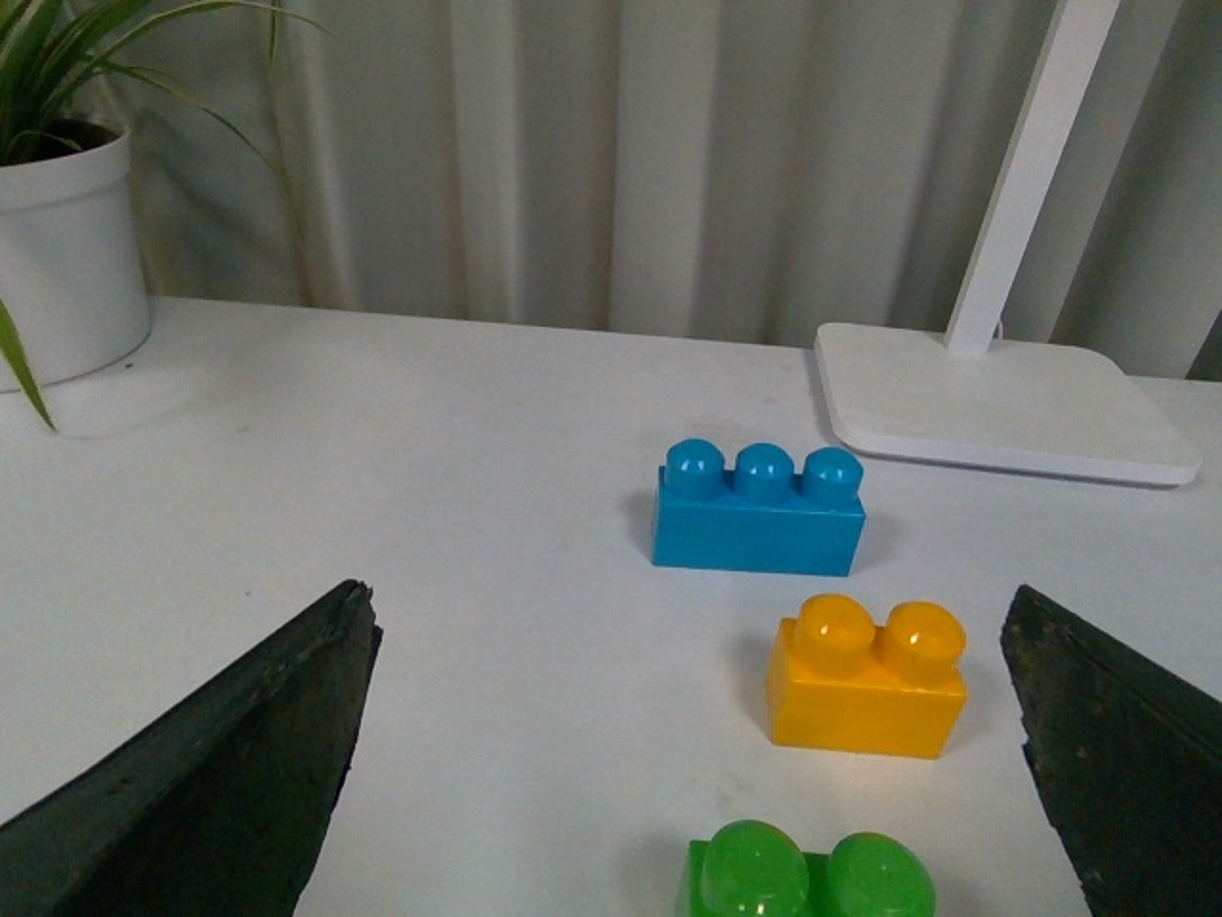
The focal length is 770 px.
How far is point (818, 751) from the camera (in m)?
0.29
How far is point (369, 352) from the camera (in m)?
0.55
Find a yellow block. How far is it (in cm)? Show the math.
Location: (854, 686)
Edge pixels: (770, 667), (962, 683)
Apparent span = sqrt((962 - 770)^2 + (683 - 667)^2) = 193 px
Physical span: about 6.7 cm
Distance = focal length * physical span / apparent span = 770 * 6.7 / 193 = 26.7 cm
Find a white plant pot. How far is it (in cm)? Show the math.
Location: (73, 295)
Edge pixels: (57, 159), (83, 374)
Apparent span = sqrt((83 - 57)^2 + (374 - 159)^2) = 217 px
Physical span: about 13.6 cm
Distance = focal length * physical span / apparent span = 770 * 13.6 / 217 = 48.3 cm
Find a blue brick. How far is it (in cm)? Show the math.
Location: (760, 516)
Edge pixels: (657, 501), (863, 513)
Apparent span = sqrt((863 - 657)^2 + (513 - 501)^2) = 206 px
Physical span: about 9.5 cm
Distance = focal length * physical span / apparent span = 770 * 9.5 / 206 = 35.5 cm
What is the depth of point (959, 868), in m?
0.25
